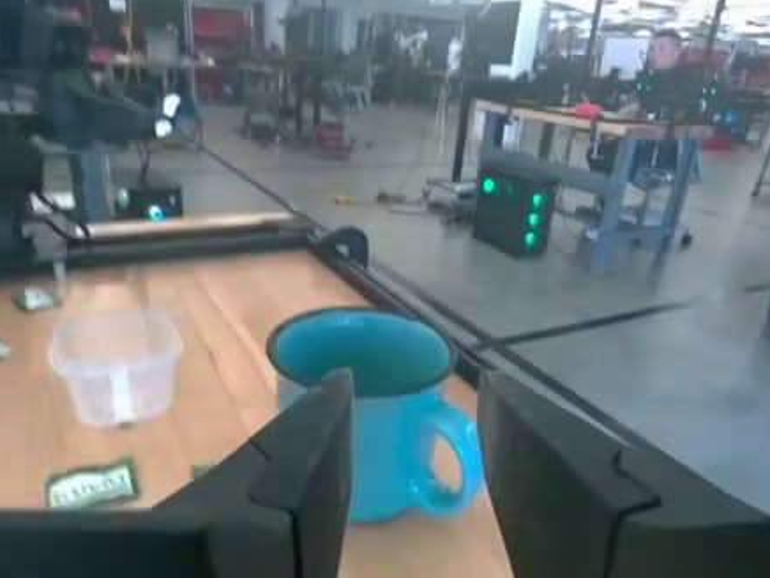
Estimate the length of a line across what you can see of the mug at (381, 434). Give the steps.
Real size ≈ 13.5 cm
Edge pixels: (352, 307), (400, 512)
Size in the image = sqrt((400 - 352)^2 + (512 - 307)^2) = 211 px
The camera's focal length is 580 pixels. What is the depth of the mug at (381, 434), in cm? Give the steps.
Depth = focal length * real size / size in the image = 580 * 13.5 / 211 = 37.1 cm
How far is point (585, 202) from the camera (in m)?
3.960
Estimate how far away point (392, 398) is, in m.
0.305
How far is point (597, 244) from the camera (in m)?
3.447
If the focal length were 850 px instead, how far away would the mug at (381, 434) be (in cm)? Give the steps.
Depth = focal length * real size / size in the image = 850 * 13.5 / 211 = 54.4 cm
